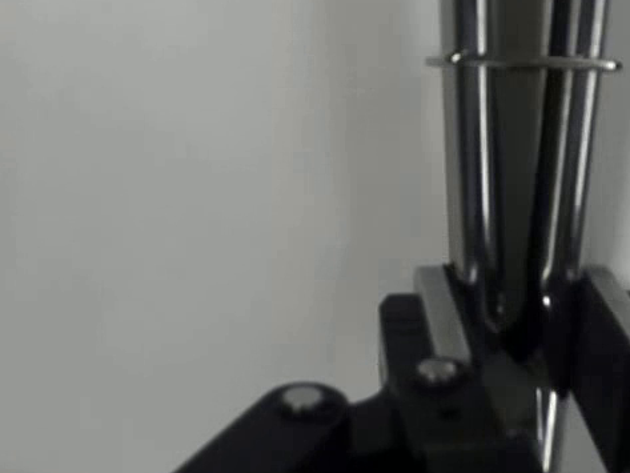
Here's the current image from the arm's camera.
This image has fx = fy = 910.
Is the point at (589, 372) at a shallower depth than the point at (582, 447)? yes
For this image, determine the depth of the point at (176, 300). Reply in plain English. I'd estimate 18.1 centimeters.
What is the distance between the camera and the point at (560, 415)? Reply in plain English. 17.1 centimeters from the camera.
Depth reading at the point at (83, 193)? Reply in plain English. It's roughly 18.0 centimeters from the lens.
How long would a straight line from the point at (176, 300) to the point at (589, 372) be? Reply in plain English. Around 8.0 centimeters.
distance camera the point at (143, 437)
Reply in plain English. Somewhere near 18.8 centimeters.
